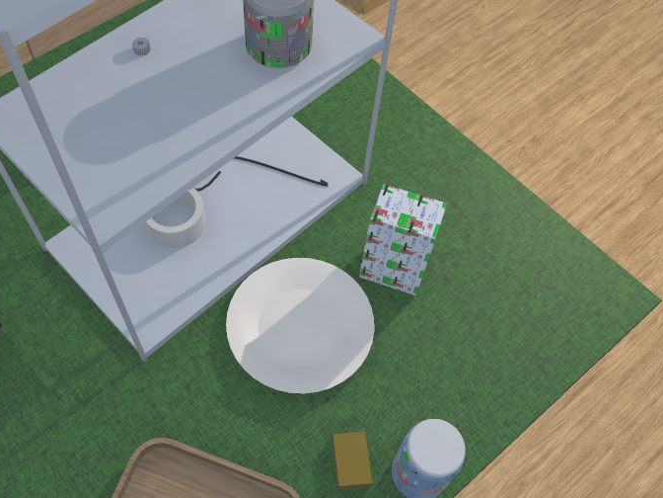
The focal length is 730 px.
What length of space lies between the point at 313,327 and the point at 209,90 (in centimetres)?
40.3

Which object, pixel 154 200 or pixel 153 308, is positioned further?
pixel 153 308

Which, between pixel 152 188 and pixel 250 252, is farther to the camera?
pixel 250 252

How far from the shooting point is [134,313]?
43.71 inches

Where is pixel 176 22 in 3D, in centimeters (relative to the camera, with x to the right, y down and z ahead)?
(-21.3, -31.0, 98.9)

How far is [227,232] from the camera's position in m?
1.193

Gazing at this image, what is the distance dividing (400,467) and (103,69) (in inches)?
25.56

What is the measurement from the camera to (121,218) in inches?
32.50

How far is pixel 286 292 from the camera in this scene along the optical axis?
1.157 m

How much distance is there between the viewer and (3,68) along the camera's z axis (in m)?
2.555

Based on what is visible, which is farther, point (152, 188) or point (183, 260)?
point (183, 260)

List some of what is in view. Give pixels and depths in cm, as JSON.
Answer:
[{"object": "block", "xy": [351, 460], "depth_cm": 100.8}, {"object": "gear", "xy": [141, 46], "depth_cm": 94.5}]

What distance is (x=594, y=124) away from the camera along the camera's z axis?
2568 mm

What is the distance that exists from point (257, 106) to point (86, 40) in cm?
67.3

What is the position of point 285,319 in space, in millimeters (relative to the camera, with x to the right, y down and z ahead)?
(-72, 110, 1134)

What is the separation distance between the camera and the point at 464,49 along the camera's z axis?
2717 millimetres

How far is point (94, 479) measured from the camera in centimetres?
99.8

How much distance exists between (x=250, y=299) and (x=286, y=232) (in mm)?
134
